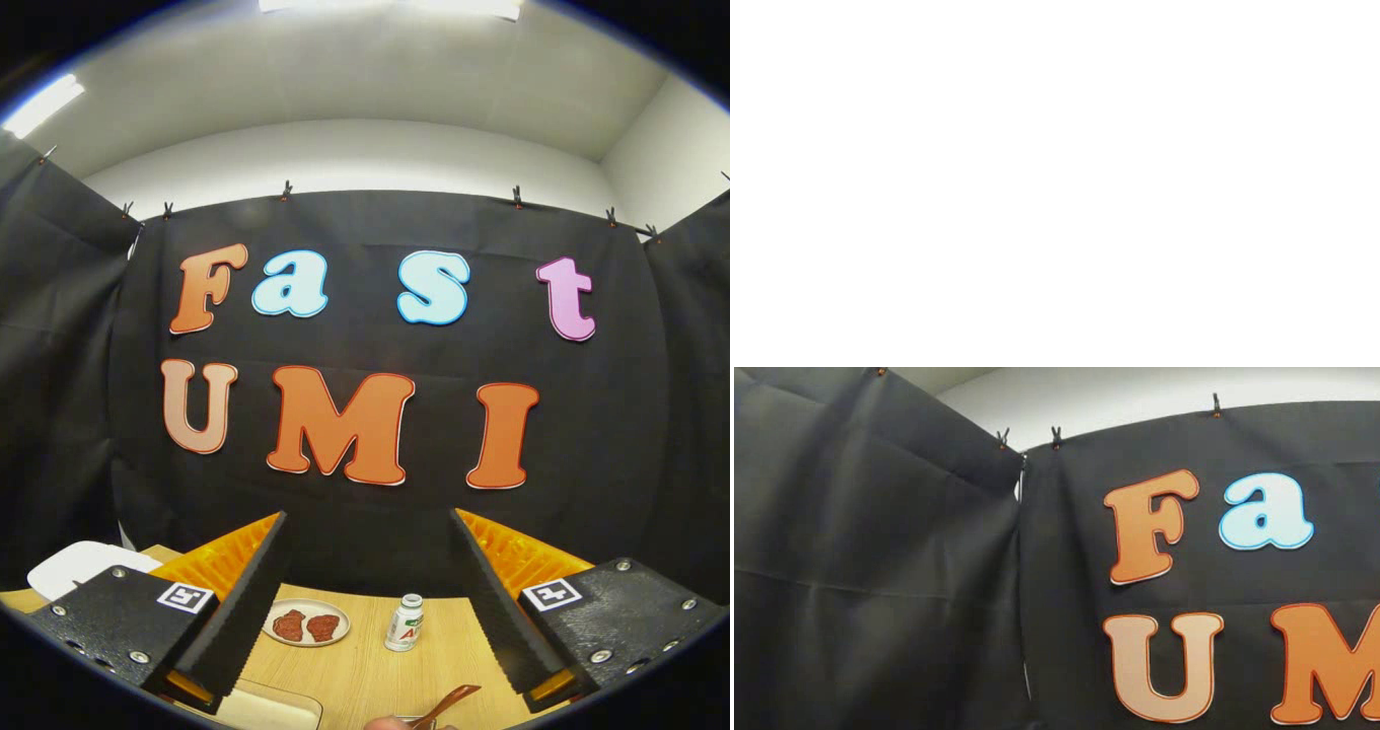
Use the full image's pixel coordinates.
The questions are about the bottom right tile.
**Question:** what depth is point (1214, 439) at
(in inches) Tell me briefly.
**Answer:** Looking through the camera, point (1214, 439) is about 38 in away.

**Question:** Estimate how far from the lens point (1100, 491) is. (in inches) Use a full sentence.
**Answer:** From the viewpoint of this photo, point (1100, 491) is 45 in away.

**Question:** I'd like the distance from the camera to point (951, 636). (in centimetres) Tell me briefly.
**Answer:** The camera is separated from point (951, 636) by 89 cm.

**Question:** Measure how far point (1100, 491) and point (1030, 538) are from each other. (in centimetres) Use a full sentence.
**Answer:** Taking depth into account, point (1100, 491) and point (1030, 538) are 27 cm apart.

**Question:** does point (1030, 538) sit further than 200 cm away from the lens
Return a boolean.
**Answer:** False

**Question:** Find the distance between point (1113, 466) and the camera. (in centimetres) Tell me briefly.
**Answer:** Point (1113, 466) appears at a camera distance of 114 cm.

